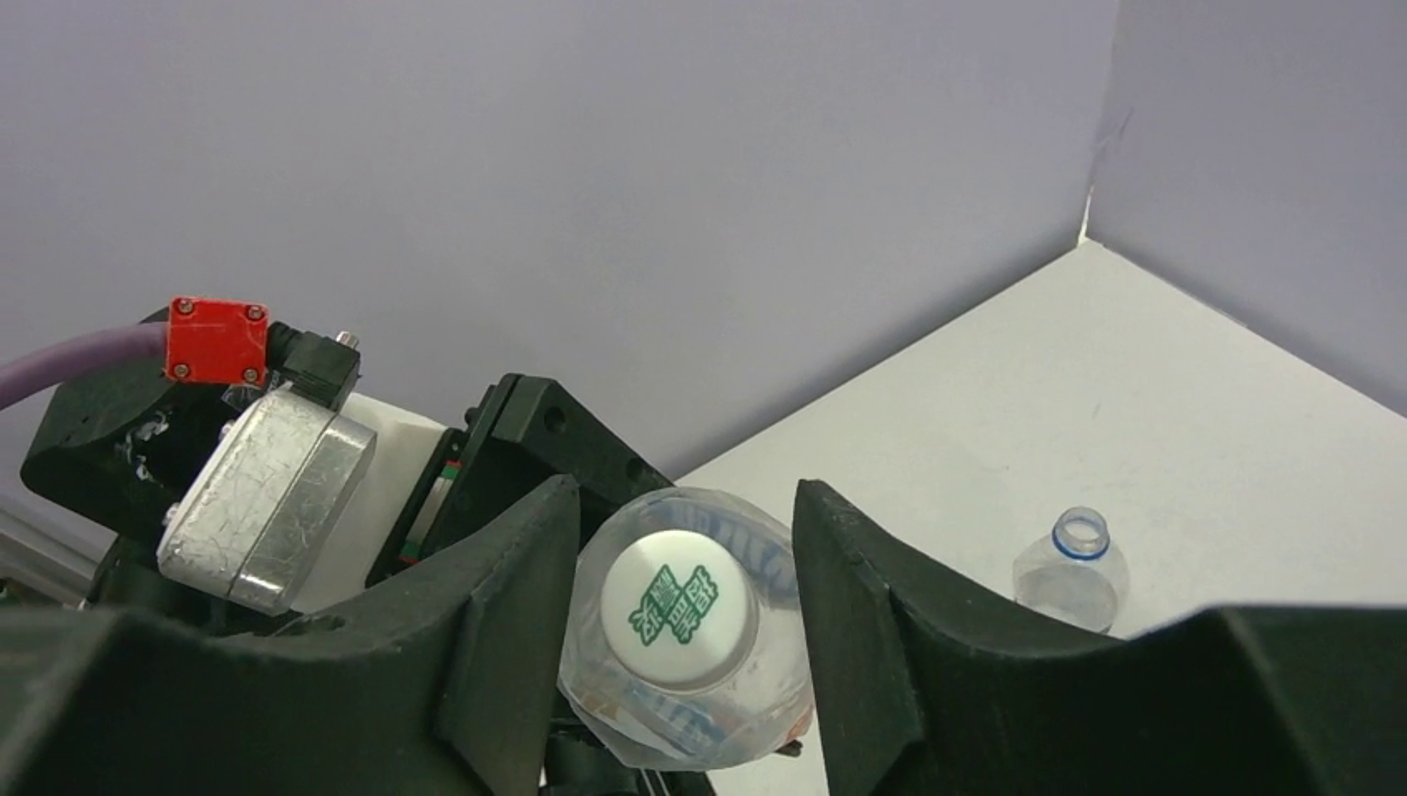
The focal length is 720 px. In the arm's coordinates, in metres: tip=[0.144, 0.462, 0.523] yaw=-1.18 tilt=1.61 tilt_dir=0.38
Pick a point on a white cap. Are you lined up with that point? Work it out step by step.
White cap: at (669, 609)
Where the gripper would land if lowered straight down: (698, 517)
Gap right in the image: about -0.006 m
Gap up in the image: about -0.021 m
Image right, in the arm's axes = (cos(yaw), sin(yaw)) = (cos(-1.18), sin(-1.18)) = (0.381, -0.925)
Image up, in the arm's axes = (-sin(yaw), cos(yaw)) = (0.925, 0.381)
Move = gap right * image right + gap up * image up = -0.006 * (0.381, -0.925) + (-0.021) * (0.925, 0.381) = (-0.022, -0.002) m
New position = tip + move = (0.144, 0.462) + (-0.022, -0.002) = (0.122, 0.460) m
Distance to move = sqrt((-0.022)^2 + (-0.002)^2) = 0.022 m
Lined up (within 0.02 m)? 0.022 >= 0.02, so no
